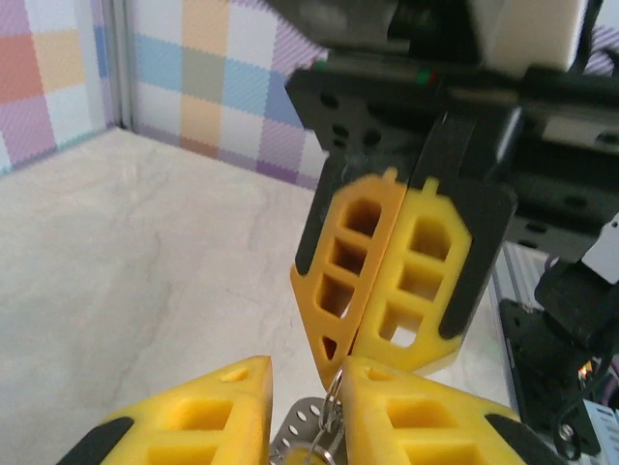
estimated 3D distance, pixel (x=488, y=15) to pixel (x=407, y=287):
6.4 cm
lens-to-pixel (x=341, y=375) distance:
9.3 cm
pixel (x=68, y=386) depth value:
32.1 cm
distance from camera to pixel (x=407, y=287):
10.2 cm
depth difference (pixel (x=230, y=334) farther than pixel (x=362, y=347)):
29.7 cm
